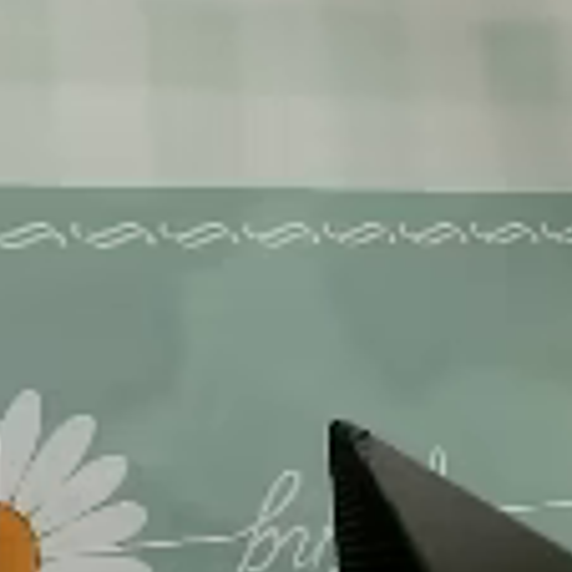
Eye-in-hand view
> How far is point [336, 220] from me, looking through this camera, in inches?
19 inches.
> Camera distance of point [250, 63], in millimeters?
489 millimeters.
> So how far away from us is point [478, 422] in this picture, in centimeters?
50 centimeters.
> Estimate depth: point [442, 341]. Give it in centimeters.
50 centimeters.
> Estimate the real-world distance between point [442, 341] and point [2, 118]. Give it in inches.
8 inches.
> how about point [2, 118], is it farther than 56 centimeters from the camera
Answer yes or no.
No.
